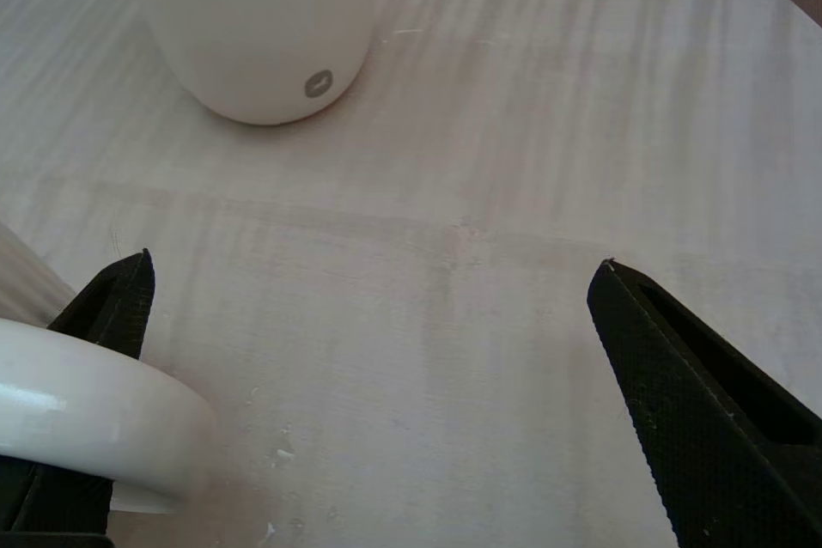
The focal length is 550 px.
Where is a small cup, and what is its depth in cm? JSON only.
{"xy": [266, 50], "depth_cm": 15.6}
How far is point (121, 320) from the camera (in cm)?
9.5
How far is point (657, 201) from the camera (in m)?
0.165
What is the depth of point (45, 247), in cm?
17.1
